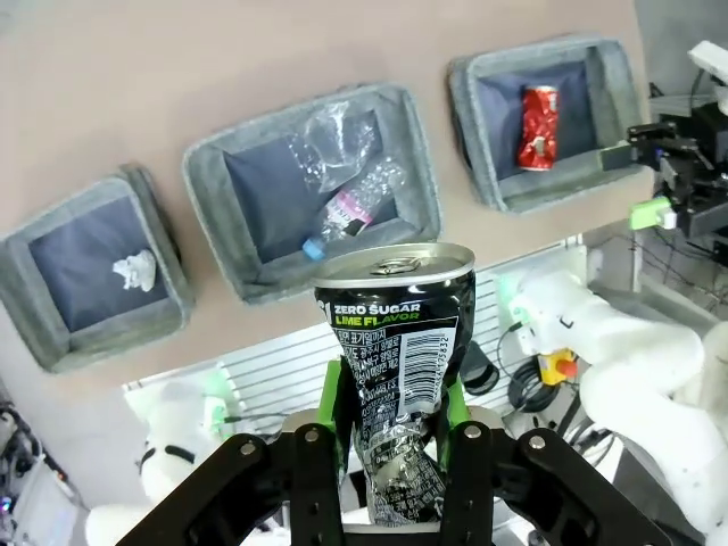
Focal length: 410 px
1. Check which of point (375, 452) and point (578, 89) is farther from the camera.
My answer is point (578, 89).
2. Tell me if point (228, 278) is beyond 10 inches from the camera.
yes
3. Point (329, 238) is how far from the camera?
Roughly 21.3 inches from the viewpoint.
